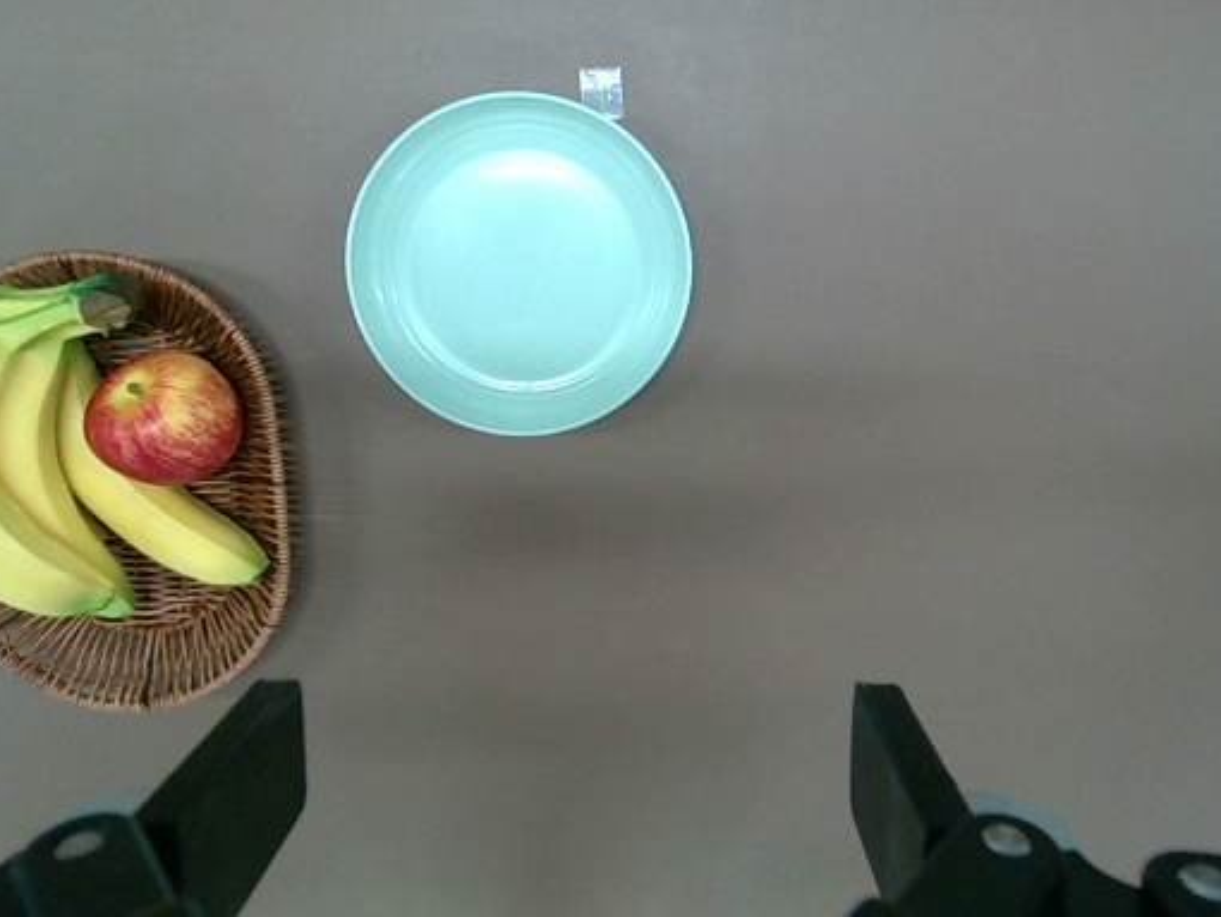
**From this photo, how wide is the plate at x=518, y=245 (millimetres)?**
198

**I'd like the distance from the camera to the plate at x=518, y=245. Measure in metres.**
0.552

